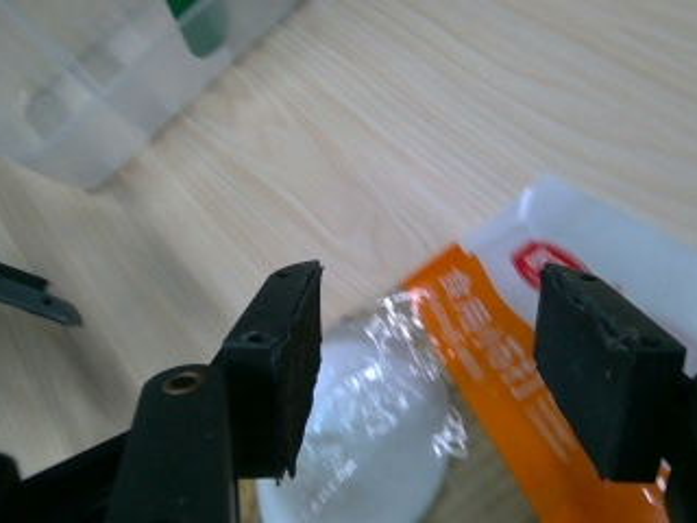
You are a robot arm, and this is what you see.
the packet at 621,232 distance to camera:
19.5 centimeters
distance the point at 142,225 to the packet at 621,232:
26.3 centimeters
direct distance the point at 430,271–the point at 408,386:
5.4 centimeters
